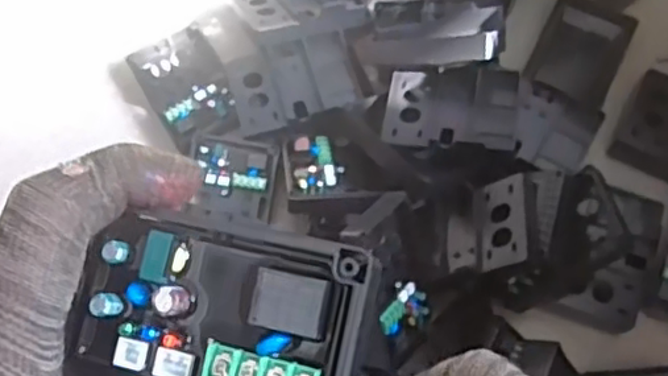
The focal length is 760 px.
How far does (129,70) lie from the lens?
2.612ft

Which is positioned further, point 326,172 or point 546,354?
point 326,172

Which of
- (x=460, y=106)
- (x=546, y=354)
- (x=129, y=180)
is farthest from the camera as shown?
(x=460, y=106)

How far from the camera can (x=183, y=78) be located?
31.29 inches

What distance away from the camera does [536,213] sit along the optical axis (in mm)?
656

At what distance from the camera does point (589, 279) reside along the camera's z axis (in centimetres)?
66.3

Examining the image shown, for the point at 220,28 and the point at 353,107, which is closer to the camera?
the point at 353,107

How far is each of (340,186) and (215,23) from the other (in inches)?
9.98

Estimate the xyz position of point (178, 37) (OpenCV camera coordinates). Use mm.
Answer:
(-165, -159, 801)

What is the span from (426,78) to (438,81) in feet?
0.042

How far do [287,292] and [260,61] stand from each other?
0.585 m

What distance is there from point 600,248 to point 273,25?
1.207ft

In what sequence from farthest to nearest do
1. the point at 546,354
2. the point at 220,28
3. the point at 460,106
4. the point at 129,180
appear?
the point at 220,28, the point at 460,106, the point at 546,354, the point at 129,180

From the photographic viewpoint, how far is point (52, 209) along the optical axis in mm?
193

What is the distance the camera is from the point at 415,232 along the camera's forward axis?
721mm

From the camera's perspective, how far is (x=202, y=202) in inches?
29.44

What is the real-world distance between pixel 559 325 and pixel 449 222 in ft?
0.480

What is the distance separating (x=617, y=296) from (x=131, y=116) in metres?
0.506

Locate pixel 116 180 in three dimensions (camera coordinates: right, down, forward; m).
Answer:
(-0.059, -0.002, 0.203)

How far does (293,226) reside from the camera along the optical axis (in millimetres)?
729

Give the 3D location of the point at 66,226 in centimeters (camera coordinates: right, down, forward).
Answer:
(-6.9, 1.0, 19.5)

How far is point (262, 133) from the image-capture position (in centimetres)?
74.6
